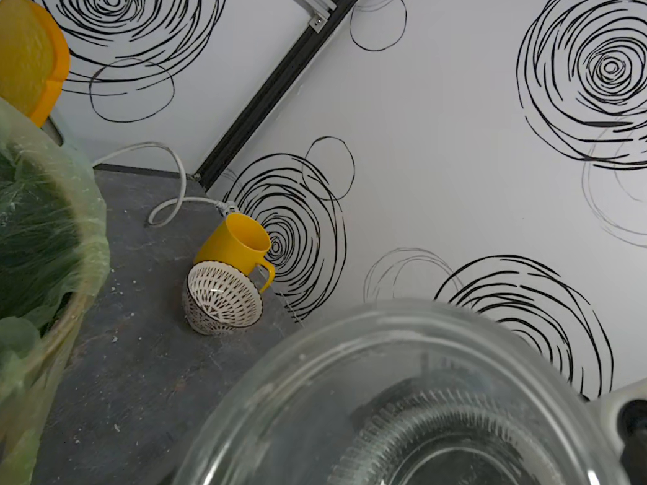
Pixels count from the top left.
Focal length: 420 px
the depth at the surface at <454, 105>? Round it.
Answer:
It's about 0.69 metres away.
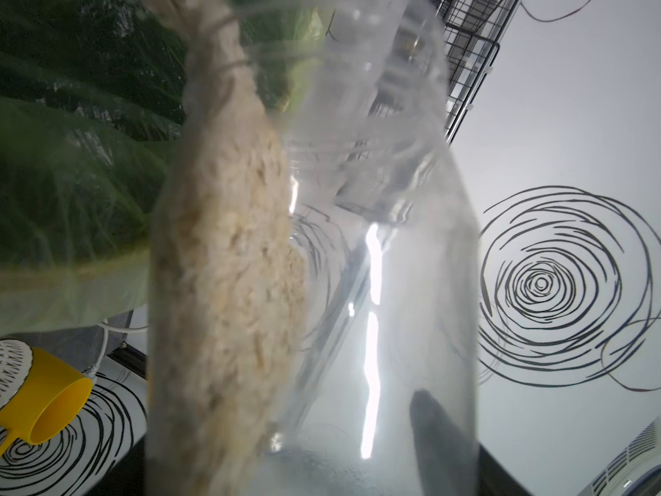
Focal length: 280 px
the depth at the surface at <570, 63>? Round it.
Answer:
It's about 0.43 metres away.
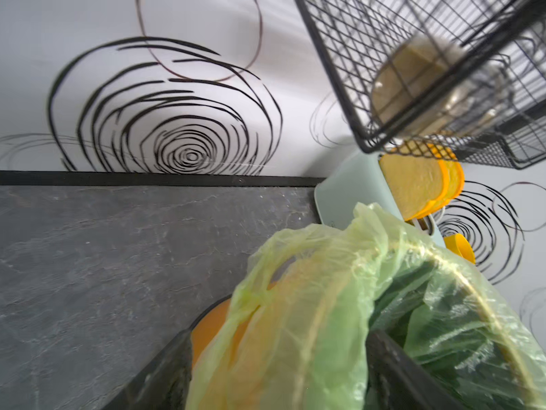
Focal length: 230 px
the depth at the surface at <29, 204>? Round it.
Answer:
It's about 0.28 metres away.
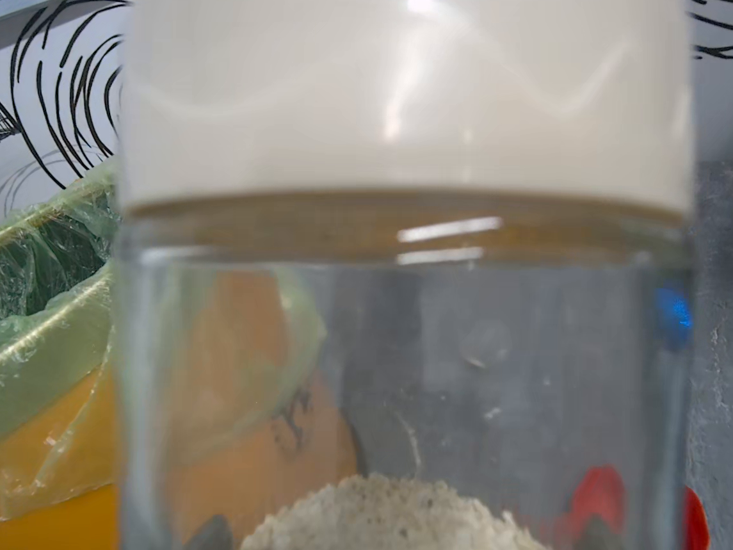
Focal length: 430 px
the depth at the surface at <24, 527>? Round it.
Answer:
It's about 0.19 metres away.
